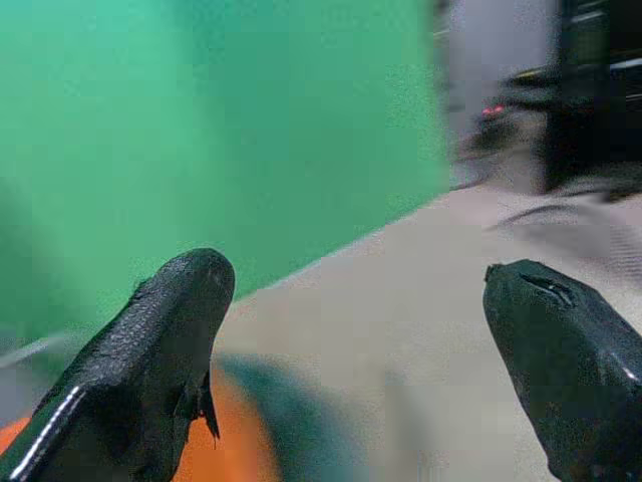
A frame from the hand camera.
- What's the camera depth reading for the point at (578, 451)?
- Roughly 6.6cm from the viewpoint.
- What's the camera's distance to the point at (541, 424)?
- I'd say 7.7cm.
- Please determine how far apart the point at (211, 70) and the point at (149, 437) are.
- approx 29.2cm
